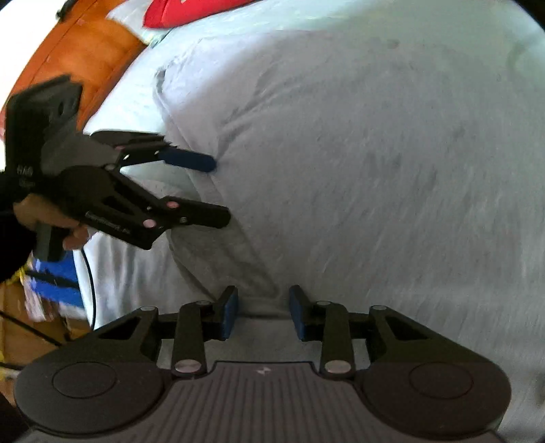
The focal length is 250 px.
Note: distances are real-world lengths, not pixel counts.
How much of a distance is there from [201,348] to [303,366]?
0.03 m

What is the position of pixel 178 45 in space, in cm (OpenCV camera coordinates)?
(-27.1, -59.4, 60.2)

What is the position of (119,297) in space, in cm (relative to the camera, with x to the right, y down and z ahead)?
(-16.7, 7.4, 25.2)

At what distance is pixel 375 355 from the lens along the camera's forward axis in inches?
2.90

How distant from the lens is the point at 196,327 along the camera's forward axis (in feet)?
0.28

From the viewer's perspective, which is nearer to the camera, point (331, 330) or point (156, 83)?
point (331, 330)

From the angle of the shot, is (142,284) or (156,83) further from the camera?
(156,83)

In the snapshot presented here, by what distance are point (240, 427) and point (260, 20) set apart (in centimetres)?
54.4

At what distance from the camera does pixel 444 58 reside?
152 mm

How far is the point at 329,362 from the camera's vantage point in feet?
0.21

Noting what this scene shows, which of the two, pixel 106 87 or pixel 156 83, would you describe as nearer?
pixel 156 83

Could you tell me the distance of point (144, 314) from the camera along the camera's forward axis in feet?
0.29

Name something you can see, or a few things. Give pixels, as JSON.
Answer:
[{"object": "wooden headboard", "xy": [78, 57]}]

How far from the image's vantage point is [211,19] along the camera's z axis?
1.796 feet

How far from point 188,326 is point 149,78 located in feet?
2.51

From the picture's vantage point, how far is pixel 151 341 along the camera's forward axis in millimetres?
77

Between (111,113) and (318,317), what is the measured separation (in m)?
0.93

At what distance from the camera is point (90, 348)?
0.192ft
